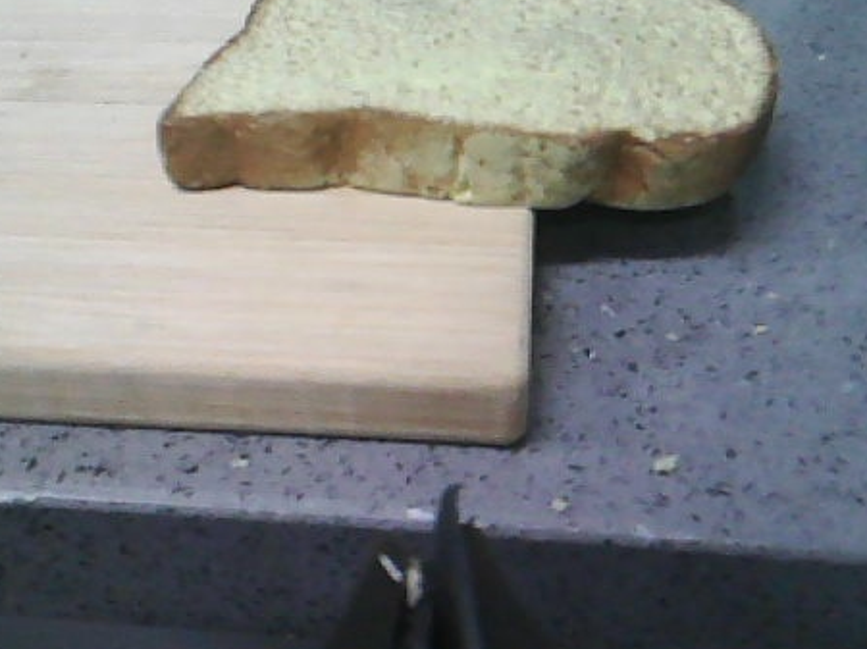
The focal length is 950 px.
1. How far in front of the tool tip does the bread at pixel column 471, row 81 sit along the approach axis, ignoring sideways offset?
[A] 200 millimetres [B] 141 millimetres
[B] 141 millimetres
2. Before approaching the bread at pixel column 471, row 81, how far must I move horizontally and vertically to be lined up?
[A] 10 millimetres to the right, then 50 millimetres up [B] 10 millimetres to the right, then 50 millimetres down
[A] 10 millimetres to the right, then 50 millimetres up
